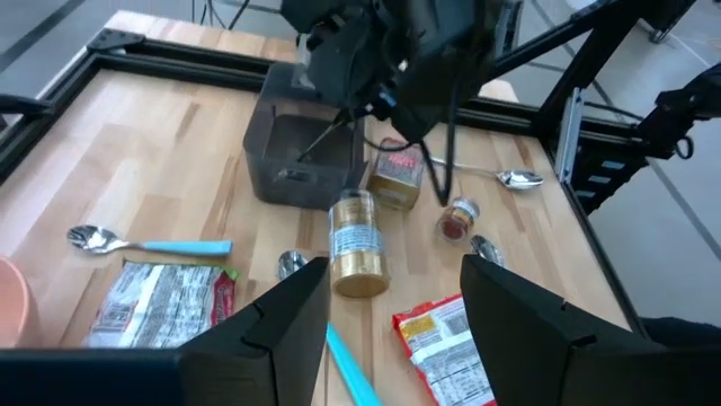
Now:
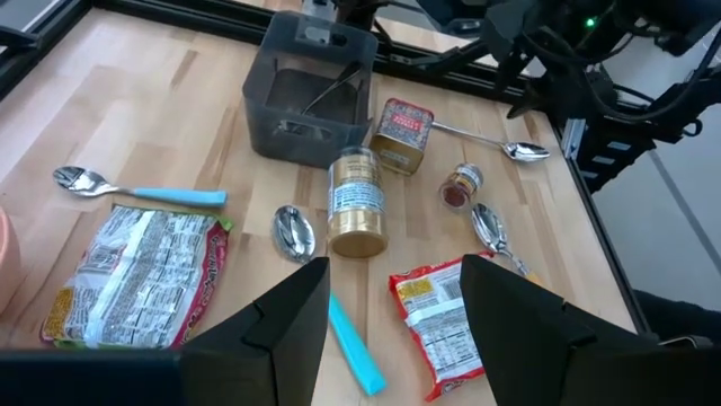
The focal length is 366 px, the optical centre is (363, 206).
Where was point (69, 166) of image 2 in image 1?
[81, 225]
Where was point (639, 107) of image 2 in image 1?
[628, 126]
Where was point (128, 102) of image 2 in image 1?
[136, 158]
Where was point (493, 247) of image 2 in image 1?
hidden
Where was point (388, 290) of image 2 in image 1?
[391, 329]
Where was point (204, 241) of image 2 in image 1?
[212, 292]
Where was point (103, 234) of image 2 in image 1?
[115, 291]
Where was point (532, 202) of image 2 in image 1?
[530, 229]
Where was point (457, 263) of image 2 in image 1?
[458, 298]
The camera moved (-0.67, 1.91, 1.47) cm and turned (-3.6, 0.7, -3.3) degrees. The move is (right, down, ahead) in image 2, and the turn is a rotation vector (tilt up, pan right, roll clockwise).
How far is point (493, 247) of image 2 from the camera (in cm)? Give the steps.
Same point in image 1: hidden, so can't triangulate
Estimated depth ≈ 42.6 cm
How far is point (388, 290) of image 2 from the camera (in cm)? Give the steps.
Same point in image 1: (391, 329)
Lens distortion: small
Without the rotation = (391, 329) rotated by (3.6, -0.7, 3.3) degrees = (380, 305)
Shift in y = 305 - 290 = 15 px
Pixels from centre = 305 - 206 = 99 px
Depth = (focal length * move down - pixels from centre * move ahead) / shift = (366 * 1.91 - 99 * 1.47) / 15 = (699.06 - 145.53) / 15 = 553.53 / 15 = 36.9 cm
